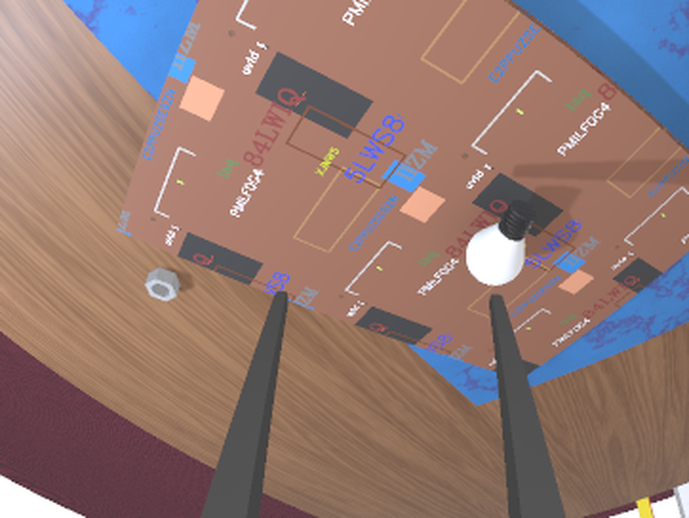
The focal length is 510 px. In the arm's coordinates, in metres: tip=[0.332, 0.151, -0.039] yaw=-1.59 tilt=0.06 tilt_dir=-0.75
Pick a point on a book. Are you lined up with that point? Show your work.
Book: pixel (402, 139)
Going straight down, the gripper lands at: (384, 178)
Gap right in the picture ≈ 0.007 m
Gap up in the picture ≈ 0.017 m
Picture right, in the arm's axes = (cos(yaw), sin(yaw)) = (cos(-1.59), sin(-1.59)) = (-0.019, -1.000)
Picture up, in the arm's axes = (-sin(yaw), cos(yaw)) = (1.000, -0.019)
Move = gap right × picture right + gap up × picture up = 0.007 × (-0.019, -1.000) + 0.017 × (1.000, -0.019) = (0.017, -0.007) m
Goal = tip + move = (0.332, 0.151) + (0.017, -0.007) = (0.349, 0.144) m
Length of the move = √(0.017² + (-0.007)²) = 0.018 m
Lined up (within 0.02 m)? 0.018 < 0.02, so yes
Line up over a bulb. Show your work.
Bulb: pixel (501, 246)
Going straight down, the gripper lands at: (384, 178)
Gap right in the picture ≈ 0.045 m
Gap up in the picture ≈ -0.020 m
Picture right, in the arm's axes = (cos(yaw), sin(yaw)) = (cos(-1.59), sin(-1.59)) = (-0.019, -1.000)
Picture up, in the arm's axes = (-sin(yaw), cos(yaw)) = (1.000, -0.019)
Move = gap right × picture right + gap up × picture up = 0.045 × (-0.019, -1.000) + (-0.020) × (1.000, -0.019) = (-0.021, -0.045) m
Goal = tip + move = (0.332, 0.151) + (-0.021, -0.045) = (0.311, 0.106) m
Length of the move = √((-0.021)² + (-0.045)²) = 0.050 m
Lined up before moving (within 0.02 m)? 0.050 ≥ 0.02, so no
